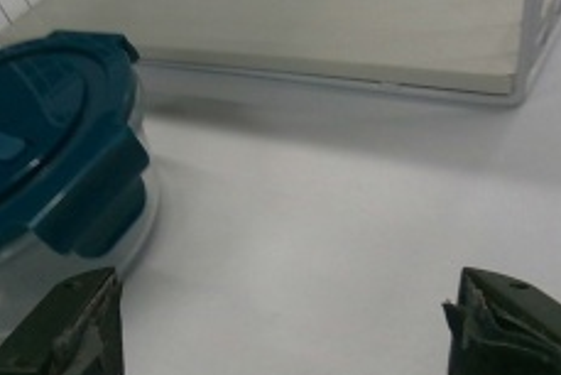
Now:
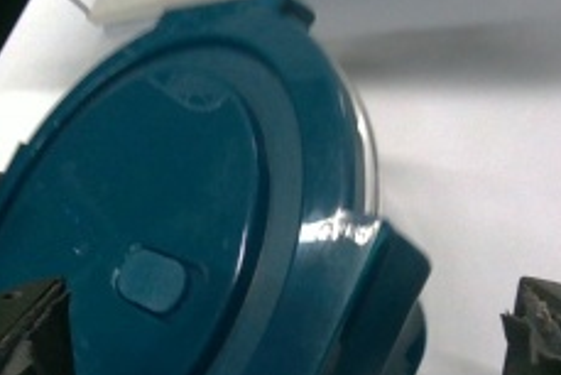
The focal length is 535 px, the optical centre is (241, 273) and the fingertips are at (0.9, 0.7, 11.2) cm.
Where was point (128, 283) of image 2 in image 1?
out of view
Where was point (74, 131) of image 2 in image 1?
out of view
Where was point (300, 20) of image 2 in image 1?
[128, 54]
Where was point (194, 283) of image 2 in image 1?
[29, 149]
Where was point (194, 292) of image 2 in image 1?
[28, 152]
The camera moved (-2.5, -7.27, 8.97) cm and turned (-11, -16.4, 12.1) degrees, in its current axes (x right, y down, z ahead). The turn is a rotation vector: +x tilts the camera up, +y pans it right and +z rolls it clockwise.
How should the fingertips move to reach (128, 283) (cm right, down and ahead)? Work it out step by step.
In image 1: out of view, so can't triangulate
Estimated depth: about 11.8 cm
Right of the camera = (x - centre x) * depth / focal length = (128 - 241) * 11.8 / 535 = -2.5 cm
Down from the camera = (y - centre y) * depth / focal length = (283 - 273) * 11.8 / 535 = 0.2 cm
From the fingertips = (right, down, depth) - fingertips = (-2.5, 0.2, 11.8) - (0.9, 0.7, 11.2) = (-3.4, -0.5, 0.6) cm
Would closing now pinch that exact spot? maybe
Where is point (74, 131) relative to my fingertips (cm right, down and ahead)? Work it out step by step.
In image 1: out of view, so can't triangulate
Estimated depth: about 16.2 cm
Right of the camera = (x - centre x) * depth / focal length = (74 - 241) * 16.2 / 535 = -5.1 cm
Down from the camera = (y - centre y) * depth / focal length = (131 - 273) * 16.2 / 535 = -4.3 cm
From the fingertips = (right, down, depth) - fingertips = (-5.1, -4.3, 16.2) - (0.9, 0.7, 11.2) = (-6.0, -5.0, 5.0) cm
Would closing now pinch that exact spot? no
